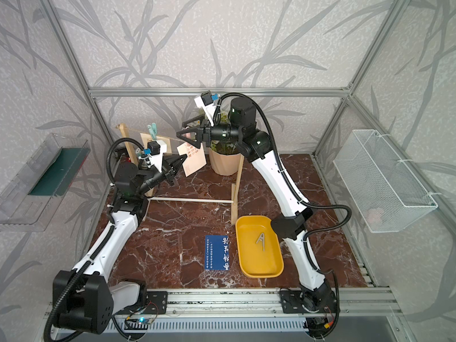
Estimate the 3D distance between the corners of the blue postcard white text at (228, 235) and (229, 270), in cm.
13.6
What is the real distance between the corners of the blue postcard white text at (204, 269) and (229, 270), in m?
0.099
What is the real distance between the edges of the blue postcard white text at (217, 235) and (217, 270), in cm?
14.0
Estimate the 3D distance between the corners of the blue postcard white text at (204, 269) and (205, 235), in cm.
13.6
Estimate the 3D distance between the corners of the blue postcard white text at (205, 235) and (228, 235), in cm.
10.2
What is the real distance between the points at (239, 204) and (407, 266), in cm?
62.6
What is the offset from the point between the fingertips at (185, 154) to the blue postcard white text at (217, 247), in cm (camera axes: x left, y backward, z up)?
-11.2, -19.0, -37.3
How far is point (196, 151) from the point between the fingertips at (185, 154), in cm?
4.2
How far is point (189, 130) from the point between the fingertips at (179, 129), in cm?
6.5
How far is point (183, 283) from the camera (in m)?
0.793
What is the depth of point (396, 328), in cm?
70.2
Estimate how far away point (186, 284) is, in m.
0.791
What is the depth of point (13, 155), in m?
0.618
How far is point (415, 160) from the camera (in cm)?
68.8
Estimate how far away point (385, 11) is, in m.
0.747
